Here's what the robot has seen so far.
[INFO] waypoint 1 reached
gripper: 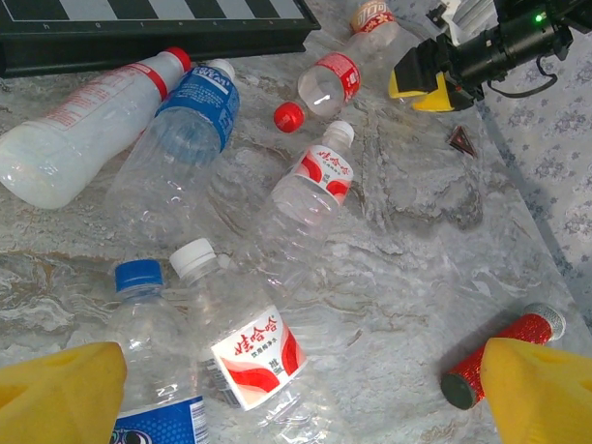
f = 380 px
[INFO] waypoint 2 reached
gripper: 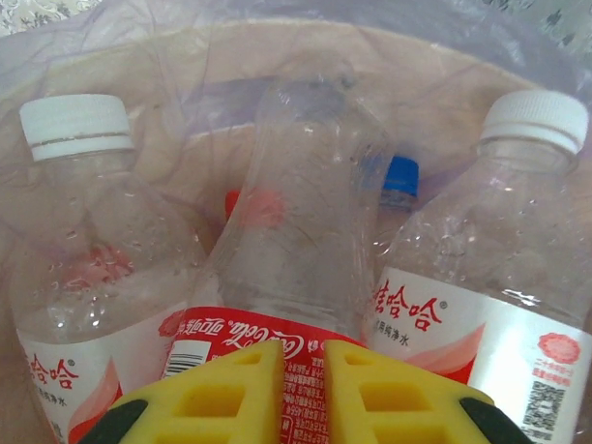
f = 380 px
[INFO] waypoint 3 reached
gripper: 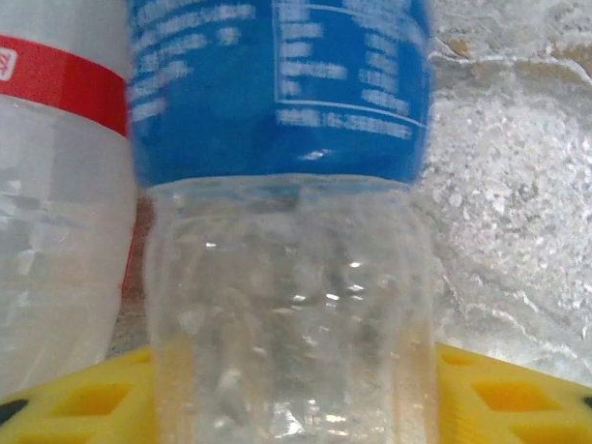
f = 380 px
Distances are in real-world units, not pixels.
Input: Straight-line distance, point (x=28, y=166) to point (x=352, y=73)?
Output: 0.071 metres.
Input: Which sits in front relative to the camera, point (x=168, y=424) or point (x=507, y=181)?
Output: Point (x=168, y=424).
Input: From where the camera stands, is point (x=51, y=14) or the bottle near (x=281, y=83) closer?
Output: The bottle near (x=281, y=83).
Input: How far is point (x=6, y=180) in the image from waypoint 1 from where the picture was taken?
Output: 0.245 metres.
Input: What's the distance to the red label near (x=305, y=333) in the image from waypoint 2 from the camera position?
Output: 0.102 metres.
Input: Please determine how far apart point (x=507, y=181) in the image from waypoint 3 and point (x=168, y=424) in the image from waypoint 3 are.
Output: 0.110 metres.
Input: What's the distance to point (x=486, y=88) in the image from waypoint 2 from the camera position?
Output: 0.154 metres.
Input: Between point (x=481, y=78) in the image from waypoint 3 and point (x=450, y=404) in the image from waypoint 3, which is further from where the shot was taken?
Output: Point (x=481, y=78) in the image from waypoint 3.
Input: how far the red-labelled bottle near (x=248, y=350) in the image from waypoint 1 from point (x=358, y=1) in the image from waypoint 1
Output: 0.551 metres.
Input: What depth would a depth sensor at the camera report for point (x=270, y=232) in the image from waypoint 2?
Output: 0.124 metres.
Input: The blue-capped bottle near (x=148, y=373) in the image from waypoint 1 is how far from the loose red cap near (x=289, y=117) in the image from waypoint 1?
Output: 0.272 metres.
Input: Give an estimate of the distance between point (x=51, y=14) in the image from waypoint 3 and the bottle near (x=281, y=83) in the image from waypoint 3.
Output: 0.062 metres.
